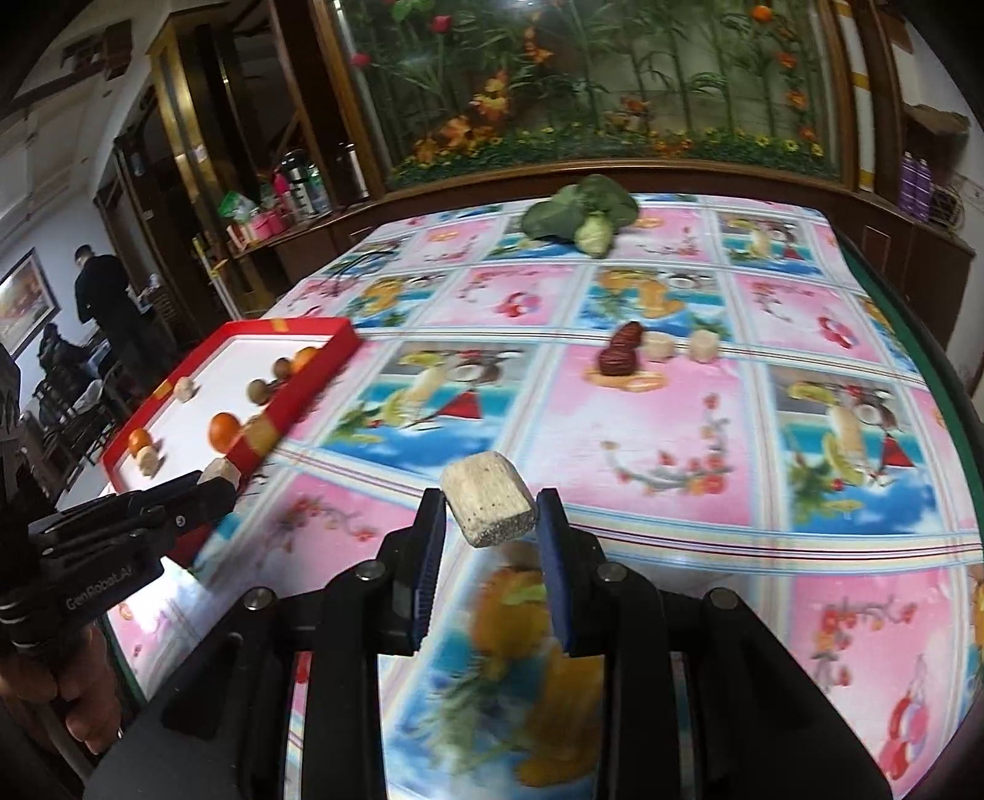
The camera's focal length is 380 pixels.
1.1 cm wide hole, the squarish beige chunk at (488, 505) pass or not
True or false?
false
What's the camera's distance to the squarish beige chunk at (488, 505) in cm?
10.8
nearer the camera? the tray at (295, 394) or the leafy green vegetable at (582, 215)
tray
